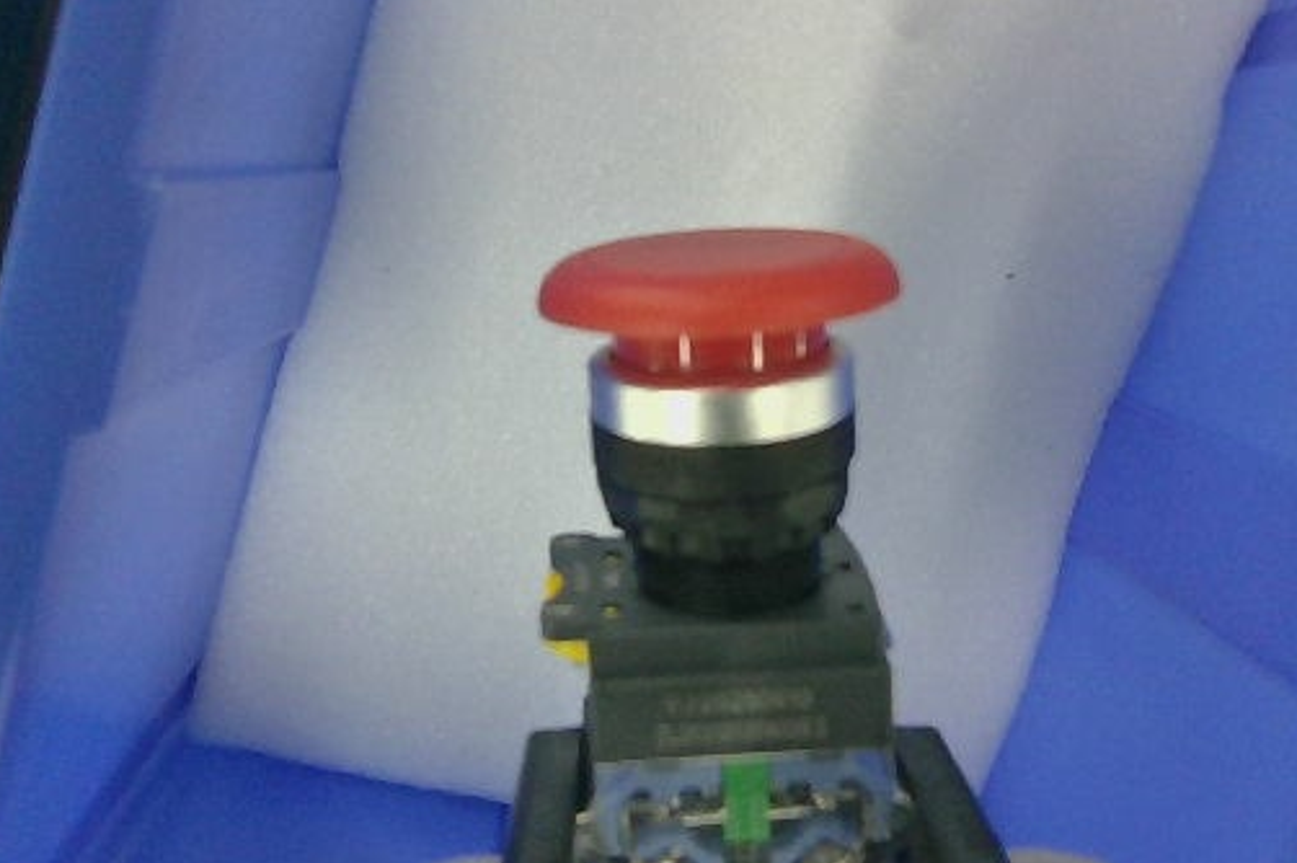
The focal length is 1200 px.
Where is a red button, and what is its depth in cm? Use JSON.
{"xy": [709, 303], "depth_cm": 12.0}
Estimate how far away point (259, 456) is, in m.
0.248
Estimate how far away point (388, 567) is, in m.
0.254
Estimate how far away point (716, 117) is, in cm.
24.6
